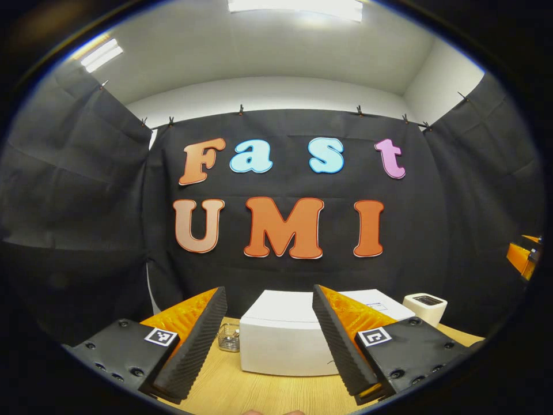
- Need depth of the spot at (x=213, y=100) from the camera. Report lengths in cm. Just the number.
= 148.1
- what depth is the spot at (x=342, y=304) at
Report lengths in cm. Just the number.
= 10.9
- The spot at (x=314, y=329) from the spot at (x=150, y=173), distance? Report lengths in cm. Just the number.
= 123.5
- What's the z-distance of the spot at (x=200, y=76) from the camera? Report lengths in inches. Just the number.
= 58.1
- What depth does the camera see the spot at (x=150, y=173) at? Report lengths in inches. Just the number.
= 37.9
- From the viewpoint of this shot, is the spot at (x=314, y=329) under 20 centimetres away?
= No
